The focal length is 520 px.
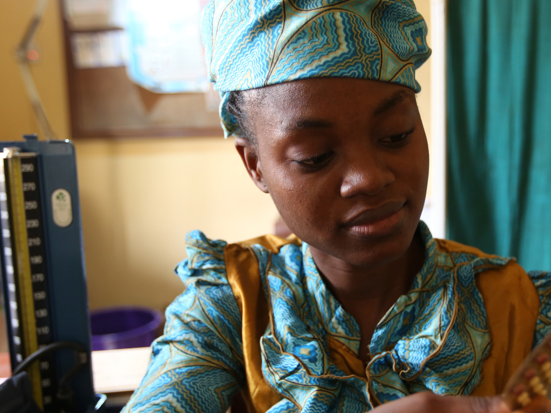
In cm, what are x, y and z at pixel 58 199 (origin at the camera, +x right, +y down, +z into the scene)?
(-33, -1, 84)

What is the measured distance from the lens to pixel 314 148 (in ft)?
1.99

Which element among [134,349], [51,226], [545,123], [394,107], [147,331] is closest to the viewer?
[394,107]

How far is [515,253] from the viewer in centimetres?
165

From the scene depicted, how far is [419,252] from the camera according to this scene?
793mm

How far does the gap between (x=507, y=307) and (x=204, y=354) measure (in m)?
0.43

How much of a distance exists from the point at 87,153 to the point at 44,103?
30cm

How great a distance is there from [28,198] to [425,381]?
0.63 metres

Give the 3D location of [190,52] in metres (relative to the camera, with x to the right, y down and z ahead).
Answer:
(-0.40, -0.73, 2.56)

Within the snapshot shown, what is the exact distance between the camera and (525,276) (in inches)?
28.8

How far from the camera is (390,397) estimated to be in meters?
0.66

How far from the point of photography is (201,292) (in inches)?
30.1

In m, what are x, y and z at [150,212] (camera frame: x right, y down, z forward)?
(-0.63, 0.03, 2.77)

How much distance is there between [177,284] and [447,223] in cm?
162

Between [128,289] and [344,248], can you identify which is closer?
[344,248]

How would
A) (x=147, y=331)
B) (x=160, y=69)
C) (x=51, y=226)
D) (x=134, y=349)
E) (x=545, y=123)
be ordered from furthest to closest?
(x=160, y=69)
(x=147, y=331)
(x=545, y=123)
(x=134, y=349)
(x=51, y=226)

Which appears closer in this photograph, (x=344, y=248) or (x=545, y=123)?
(x=344, y=248)

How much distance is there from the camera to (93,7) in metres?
2.61

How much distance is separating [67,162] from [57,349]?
0.29 metres

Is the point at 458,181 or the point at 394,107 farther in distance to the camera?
the point at 458,181

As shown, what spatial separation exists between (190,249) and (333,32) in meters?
0.39

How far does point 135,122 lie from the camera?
8.70 feet

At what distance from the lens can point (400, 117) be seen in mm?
622
